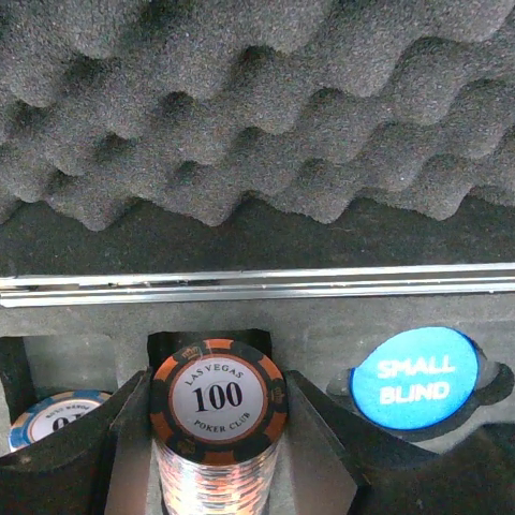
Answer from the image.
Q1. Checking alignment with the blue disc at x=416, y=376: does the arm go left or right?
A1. Right

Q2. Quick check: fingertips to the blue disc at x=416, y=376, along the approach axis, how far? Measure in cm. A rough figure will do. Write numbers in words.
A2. Two centimetres

